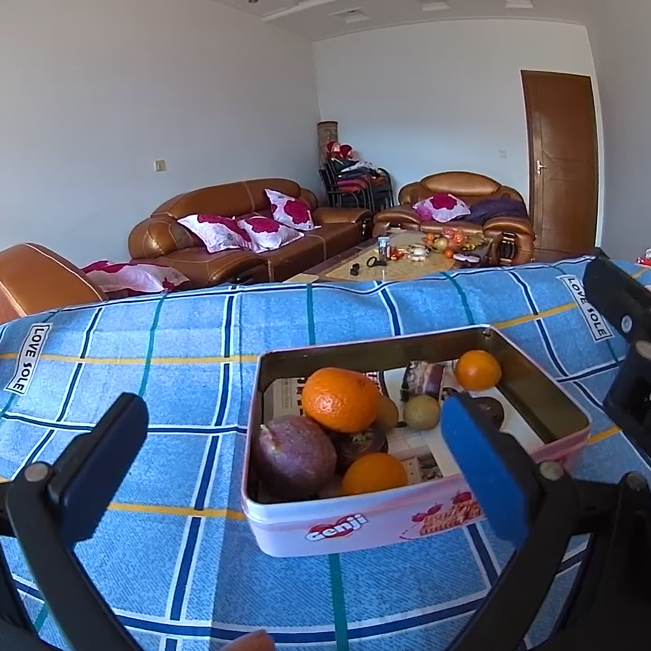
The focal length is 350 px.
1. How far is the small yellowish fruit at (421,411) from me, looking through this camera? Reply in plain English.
Somewhere near 0.222 m.
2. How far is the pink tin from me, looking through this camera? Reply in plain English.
Somewhere near 0.140 m.
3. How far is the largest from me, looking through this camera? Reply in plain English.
Somewhere near 0.196 m.
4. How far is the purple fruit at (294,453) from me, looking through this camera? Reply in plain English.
Somewhere near 0.171 m.
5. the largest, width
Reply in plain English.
About 0.049 m, judging by the image.
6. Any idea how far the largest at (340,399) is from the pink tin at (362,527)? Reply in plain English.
They're about 0.076 m apart.
